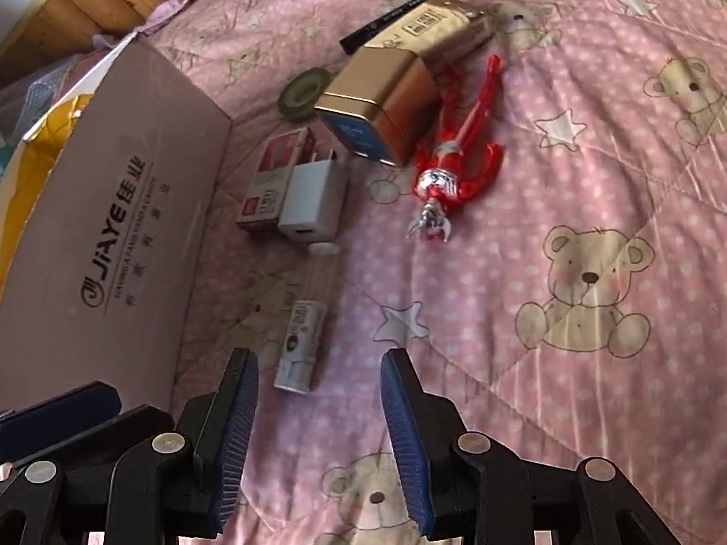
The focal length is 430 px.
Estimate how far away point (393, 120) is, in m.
0.218
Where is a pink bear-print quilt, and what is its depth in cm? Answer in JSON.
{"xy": [659, 292], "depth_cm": 13.3}
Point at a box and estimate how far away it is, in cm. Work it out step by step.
Position in the image: (262, 206)
Opposite edges: (249, 230), (297, 129)
Apparent span = √((297 - 249)² + (230 - 129)²) = 112 px
Real span ≈ 7.5 cm
Depth = focal length × real span / apparent span = 430 × 7.5 / 112 = 28.8 cm
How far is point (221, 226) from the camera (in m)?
0.305
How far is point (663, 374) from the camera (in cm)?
11.9
